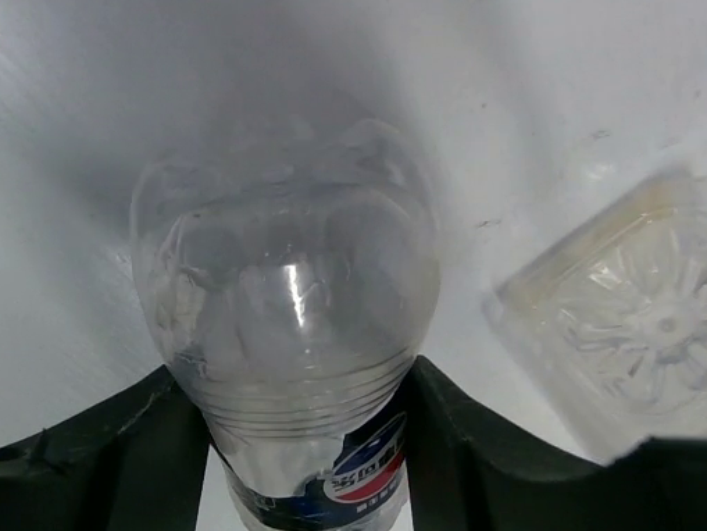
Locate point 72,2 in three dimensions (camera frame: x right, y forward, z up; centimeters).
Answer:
(-5.6, 11.0, 5.3)

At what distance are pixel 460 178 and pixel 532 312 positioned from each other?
66mm

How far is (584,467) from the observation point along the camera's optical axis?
6.9 centimetres

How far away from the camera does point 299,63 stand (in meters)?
0.128

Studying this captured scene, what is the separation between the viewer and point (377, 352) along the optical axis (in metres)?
0.113

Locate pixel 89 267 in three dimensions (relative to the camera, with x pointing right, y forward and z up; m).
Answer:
(-0.071, 0.143, -0.001)

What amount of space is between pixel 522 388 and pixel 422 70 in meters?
0.140

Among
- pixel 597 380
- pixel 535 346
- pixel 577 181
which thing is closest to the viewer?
pixel 577 181

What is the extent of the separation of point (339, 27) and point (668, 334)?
7.27 inches

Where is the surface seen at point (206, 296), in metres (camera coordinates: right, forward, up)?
(-0.030, 0.110, -0.006)

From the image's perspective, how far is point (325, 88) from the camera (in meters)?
0.133

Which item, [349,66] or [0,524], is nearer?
[0,524]

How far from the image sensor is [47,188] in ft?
0.421

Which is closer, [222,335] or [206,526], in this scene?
[222,335]

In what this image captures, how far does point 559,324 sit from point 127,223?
0.154 meters

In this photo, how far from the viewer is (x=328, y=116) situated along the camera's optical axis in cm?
13.7

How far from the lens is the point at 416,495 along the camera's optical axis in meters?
0.118

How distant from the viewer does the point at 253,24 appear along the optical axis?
0.396 ft

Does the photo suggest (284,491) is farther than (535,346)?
No

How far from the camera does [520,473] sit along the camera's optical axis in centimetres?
6.4

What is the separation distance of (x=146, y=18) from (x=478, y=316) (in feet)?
0.442

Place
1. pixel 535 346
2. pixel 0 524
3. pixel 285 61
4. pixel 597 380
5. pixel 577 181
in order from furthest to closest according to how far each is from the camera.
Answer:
pixel 597 380
pixel 535 346
pixel 577 181
pixel 285 61
pixel 0 524

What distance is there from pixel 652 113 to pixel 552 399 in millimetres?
123
